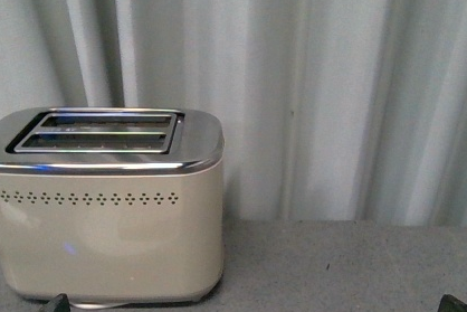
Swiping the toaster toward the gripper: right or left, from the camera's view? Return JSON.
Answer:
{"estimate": "right"}
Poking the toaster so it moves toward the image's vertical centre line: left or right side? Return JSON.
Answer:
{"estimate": "left"}
